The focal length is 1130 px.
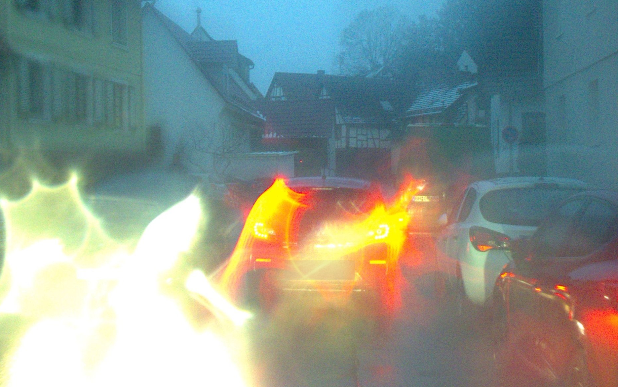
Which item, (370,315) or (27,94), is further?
(27,94)

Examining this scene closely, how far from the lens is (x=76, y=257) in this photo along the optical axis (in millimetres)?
13144

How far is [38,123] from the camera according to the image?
30.3 meters

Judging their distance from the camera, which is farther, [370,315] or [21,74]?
[21,74]

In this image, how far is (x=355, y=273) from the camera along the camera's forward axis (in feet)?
37.7

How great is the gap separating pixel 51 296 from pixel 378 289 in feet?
13.0

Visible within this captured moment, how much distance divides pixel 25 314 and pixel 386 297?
404 centimetres

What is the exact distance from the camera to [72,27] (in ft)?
107

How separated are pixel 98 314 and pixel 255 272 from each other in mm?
2359

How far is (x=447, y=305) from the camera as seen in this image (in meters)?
10.9

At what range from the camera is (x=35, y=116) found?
3019 centimetres

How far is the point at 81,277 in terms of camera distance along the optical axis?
13088mm

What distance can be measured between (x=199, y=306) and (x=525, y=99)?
2699 cm

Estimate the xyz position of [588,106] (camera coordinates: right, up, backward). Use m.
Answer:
(5.84, 1.81, -23.70)

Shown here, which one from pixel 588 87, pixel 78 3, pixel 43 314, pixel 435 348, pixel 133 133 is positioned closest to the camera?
pixel 435 348

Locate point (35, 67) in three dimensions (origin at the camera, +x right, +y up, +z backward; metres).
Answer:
(-7.28, 3.32, -30.07)

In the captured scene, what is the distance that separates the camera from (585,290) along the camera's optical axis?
5997 mm

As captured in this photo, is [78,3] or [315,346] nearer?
[315,346]

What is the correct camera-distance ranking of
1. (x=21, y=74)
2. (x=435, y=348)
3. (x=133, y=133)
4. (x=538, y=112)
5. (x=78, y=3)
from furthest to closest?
(x=538, y=112) → (x=133, y=133) → (x=78, y=3) → (x=21, y=74) → (x=435, y=348)

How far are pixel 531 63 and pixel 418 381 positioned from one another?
102 feet

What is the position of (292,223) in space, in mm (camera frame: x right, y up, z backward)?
(-169, -310, -11677)

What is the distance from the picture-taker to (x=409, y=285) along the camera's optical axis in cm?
1155

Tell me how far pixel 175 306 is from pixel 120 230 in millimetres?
1089
